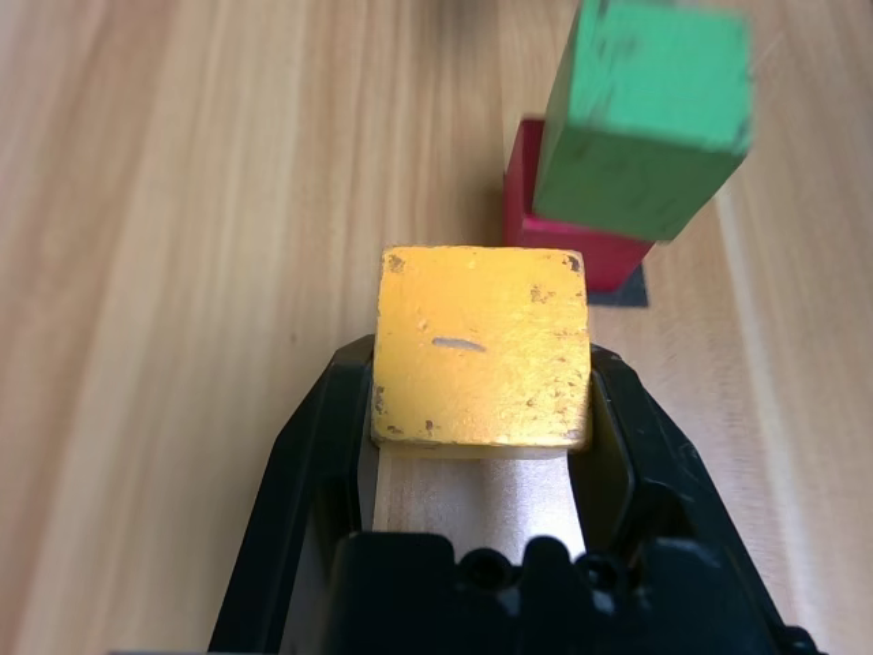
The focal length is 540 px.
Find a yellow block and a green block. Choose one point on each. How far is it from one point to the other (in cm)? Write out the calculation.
Yellow block: at (483, 362), depth: about 10.1 cm
Green block: at (649, 101), depth: about 11.5 cm
Difference across the image: about 6.7 cm
Depth difference = 11.5 - 10.1 = 1.4 cm
Total distance = sqrt(difference across the image^2 + depth difference^2) = sqrt(6.7^2 + 1.4^2) = 6.8 cm
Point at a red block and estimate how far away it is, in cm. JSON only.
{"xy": [610, 255], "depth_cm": 16.0}
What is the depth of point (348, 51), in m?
0.22
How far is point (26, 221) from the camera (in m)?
0.19
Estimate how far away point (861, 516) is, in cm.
15.8
